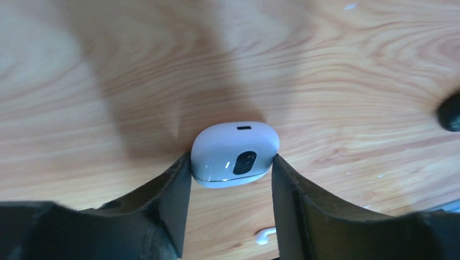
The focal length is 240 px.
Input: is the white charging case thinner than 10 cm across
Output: yes
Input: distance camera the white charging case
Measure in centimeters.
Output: 13.2 cm
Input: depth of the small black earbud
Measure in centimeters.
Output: 20.0 cm
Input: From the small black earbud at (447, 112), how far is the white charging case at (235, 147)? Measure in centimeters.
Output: 19.7 cm
